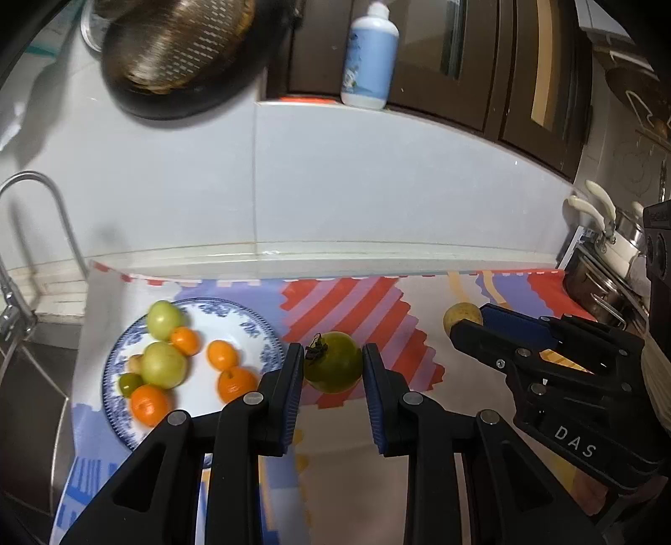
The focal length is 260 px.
**Question:** the blue-and-white plate further than 10 cm from cam
**Answer:** yep

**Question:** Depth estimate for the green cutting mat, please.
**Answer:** I don't see the green cutting mat anywhere in the frame.

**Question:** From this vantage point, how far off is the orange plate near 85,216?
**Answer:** I can't see the orange plate here.

**Question:** Need depth of the point at 370,298 from the camera.
**Answer:** It's roughly 36.5 cm from the lens.

**Question:** the green tomato near 334,362 vs the point at 266,190, which is further away
**Answer:** My answer is the point at 266,190.

